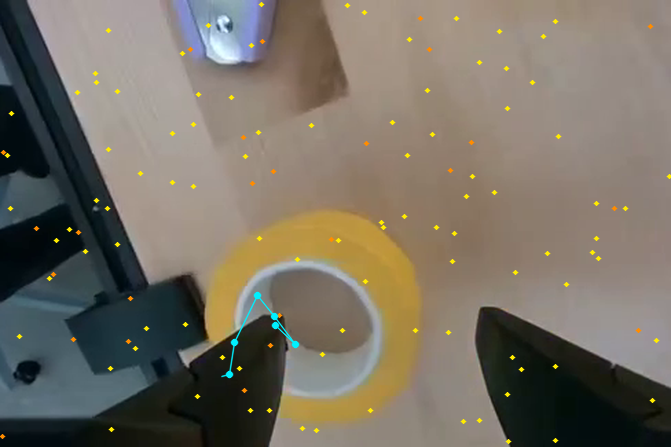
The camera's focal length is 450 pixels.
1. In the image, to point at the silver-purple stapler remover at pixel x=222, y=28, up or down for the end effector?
up
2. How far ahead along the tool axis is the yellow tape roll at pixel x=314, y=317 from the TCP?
roughly 4.2cm
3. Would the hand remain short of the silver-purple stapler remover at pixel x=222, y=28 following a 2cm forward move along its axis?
yes
